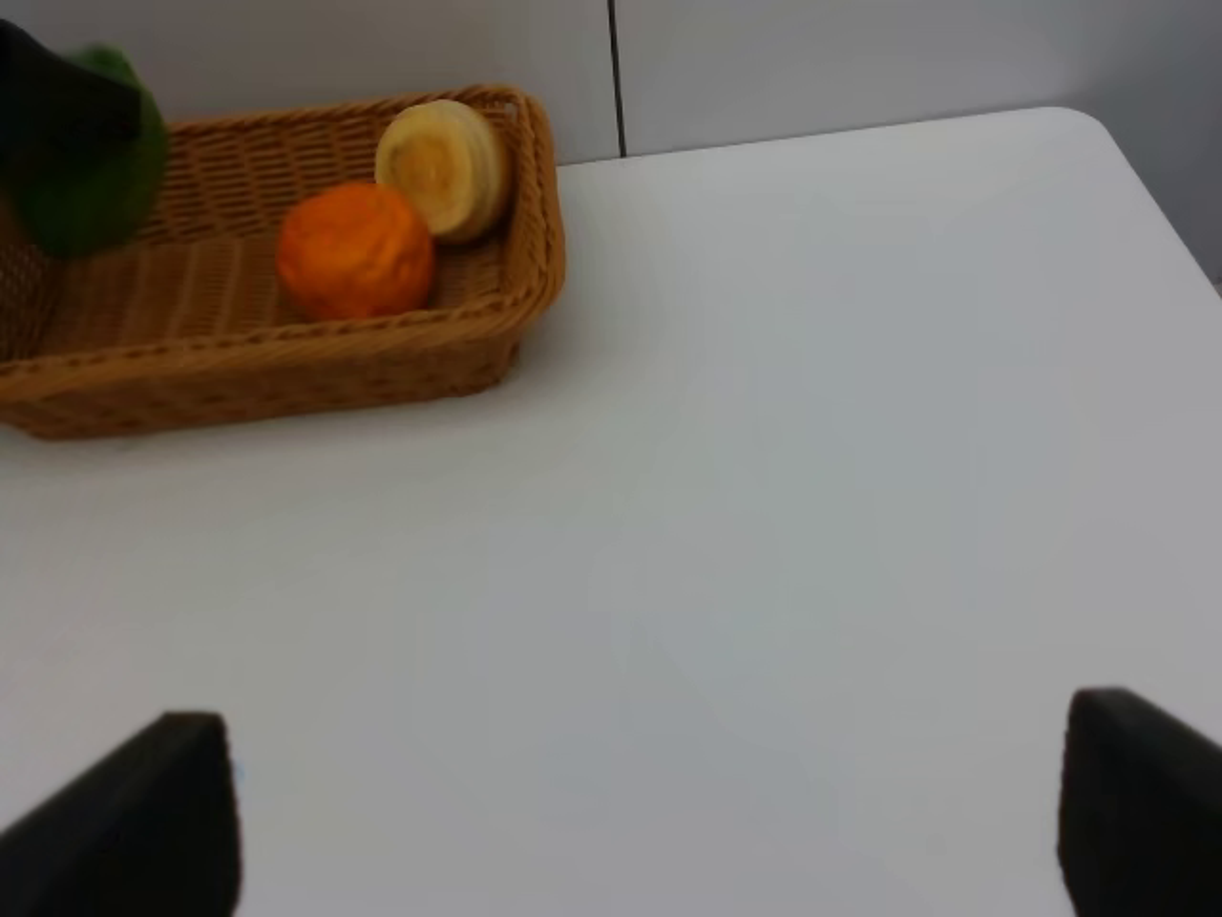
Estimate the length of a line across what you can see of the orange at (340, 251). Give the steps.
Real size: about 7.1 cm
Edges: (277, 251), (432, 251)
Size in the image = 432 - 277 = 155 px
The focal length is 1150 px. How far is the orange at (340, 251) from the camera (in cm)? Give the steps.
Distance = focal length * real size / size in the image = 1150 * 7.1 / 155 = 52.7 cm
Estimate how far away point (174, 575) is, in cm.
48.4
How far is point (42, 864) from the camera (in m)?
0.089
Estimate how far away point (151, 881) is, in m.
0.102
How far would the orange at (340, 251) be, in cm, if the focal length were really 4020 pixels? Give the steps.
Distance = focal length * real size / size in the image = 4020 * 7.1 / 155 = 184.1 cm
